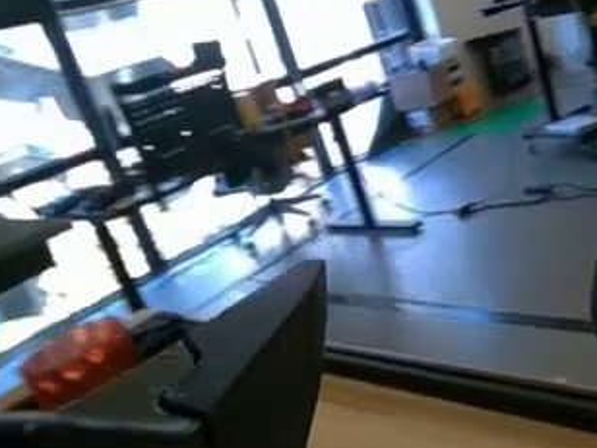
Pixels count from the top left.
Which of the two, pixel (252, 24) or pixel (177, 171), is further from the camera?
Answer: pixel (252, 24)
